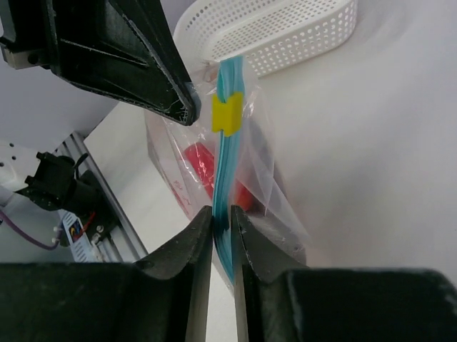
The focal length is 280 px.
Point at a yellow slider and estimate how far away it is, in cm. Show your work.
Pixel: (227, 114)
Endpoints: (227, 100), (227, 136)
Size in the image = 136 - 100 = 36 px
True size ≈ 1.6 cm
Distance from the camera = focal length · true size / size in the image = 280 · 1.6 / 36 = 12.4 cm
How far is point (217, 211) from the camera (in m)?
0.140
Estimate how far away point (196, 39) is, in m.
0.624
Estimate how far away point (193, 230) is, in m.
0.106
